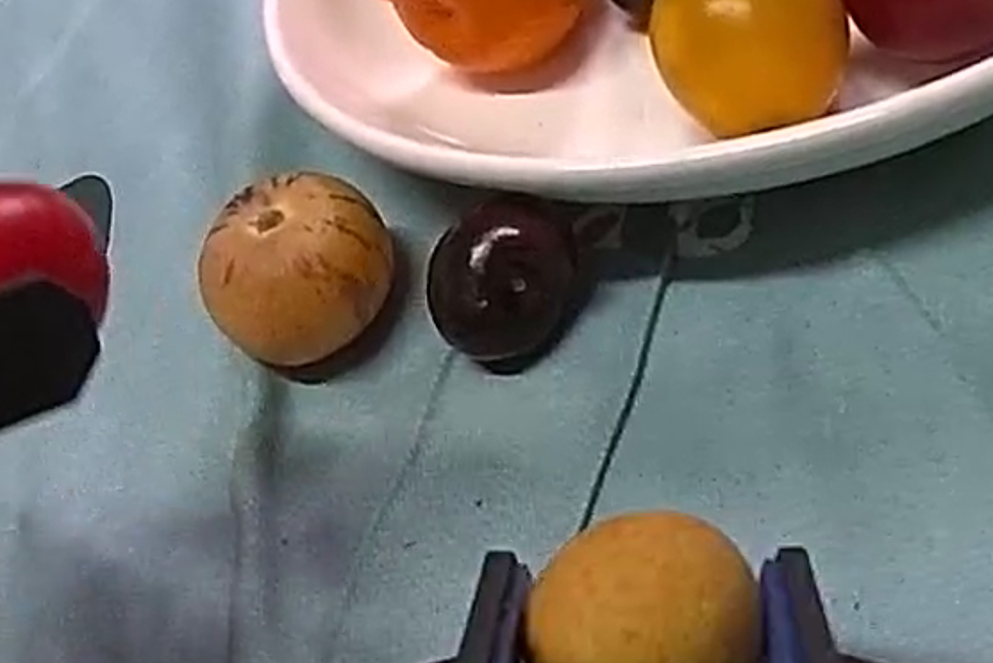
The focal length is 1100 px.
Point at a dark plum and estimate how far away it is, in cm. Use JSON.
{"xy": [500, 279], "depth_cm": 20.6}
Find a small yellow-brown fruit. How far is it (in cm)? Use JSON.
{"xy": [642, 619], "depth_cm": 10.6}
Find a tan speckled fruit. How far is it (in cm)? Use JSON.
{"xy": [293, 270], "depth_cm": 21.2}
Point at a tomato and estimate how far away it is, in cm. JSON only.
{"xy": [4, 251], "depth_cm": 13.3}
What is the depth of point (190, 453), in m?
0.23
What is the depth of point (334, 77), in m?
0.25
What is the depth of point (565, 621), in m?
0.11
